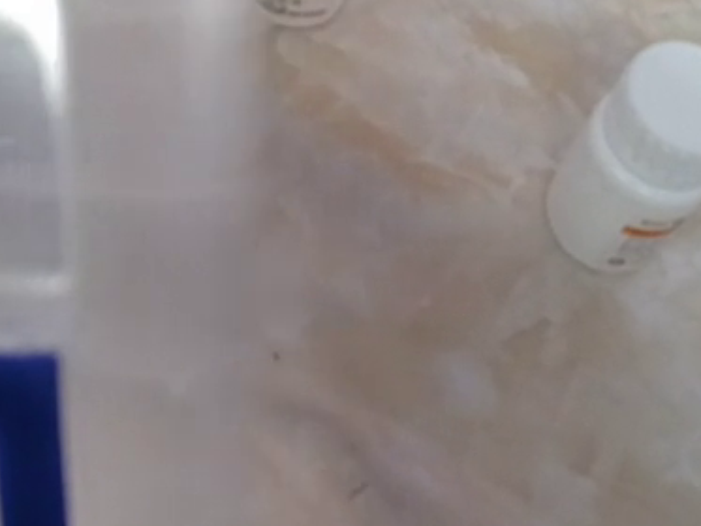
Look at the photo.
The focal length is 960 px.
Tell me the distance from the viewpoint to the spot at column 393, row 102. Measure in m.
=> around 0.259m
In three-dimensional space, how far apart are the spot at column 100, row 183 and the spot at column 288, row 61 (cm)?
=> around 6.2cm
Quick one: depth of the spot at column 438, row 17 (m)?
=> around 0.273m
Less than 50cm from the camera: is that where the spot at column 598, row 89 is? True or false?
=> true
